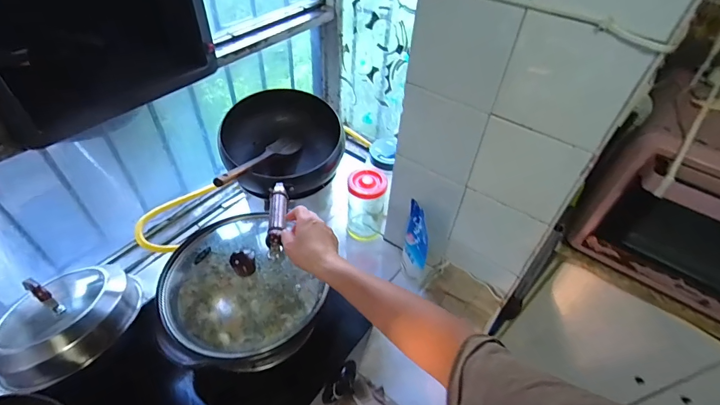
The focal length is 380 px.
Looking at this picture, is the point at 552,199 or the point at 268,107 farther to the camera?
the point at 268,107

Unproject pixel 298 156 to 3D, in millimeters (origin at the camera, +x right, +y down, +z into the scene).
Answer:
(-147, -109, 913)

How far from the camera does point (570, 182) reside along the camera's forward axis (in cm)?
55.1

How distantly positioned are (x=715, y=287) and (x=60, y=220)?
125.6cm

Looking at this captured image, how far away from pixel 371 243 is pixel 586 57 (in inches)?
23.65

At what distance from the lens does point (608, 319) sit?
0.865 metres

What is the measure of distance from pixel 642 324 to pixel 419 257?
528mm

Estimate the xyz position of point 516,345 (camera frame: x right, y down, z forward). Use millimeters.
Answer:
(455, 417, 1086)

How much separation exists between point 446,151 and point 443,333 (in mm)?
330

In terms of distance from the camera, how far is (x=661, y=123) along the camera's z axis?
629mm

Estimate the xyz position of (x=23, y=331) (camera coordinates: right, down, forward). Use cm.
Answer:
(-59.0, 22.7, 67.5)

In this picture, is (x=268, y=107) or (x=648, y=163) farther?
(x=268, y=107)

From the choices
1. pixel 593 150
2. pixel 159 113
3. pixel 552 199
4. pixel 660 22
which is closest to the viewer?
pixel 660 22

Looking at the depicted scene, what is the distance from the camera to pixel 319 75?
1.097 metres

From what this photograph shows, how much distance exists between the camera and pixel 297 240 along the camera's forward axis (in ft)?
1.783

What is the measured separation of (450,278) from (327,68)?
0.671m

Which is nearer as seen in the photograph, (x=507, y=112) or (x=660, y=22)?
(x=660, y=22)

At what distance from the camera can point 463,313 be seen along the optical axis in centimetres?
78.1

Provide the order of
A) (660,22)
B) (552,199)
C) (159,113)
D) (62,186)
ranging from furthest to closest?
(159,113), (62,186), (552,199), (660,22)

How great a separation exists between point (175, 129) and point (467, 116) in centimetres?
65.7

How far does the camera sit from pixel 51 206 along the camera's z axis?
2.430 feet

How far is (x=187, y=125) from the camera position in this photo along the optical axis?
2.946 feet

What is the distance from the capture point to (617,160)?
0.672 meters
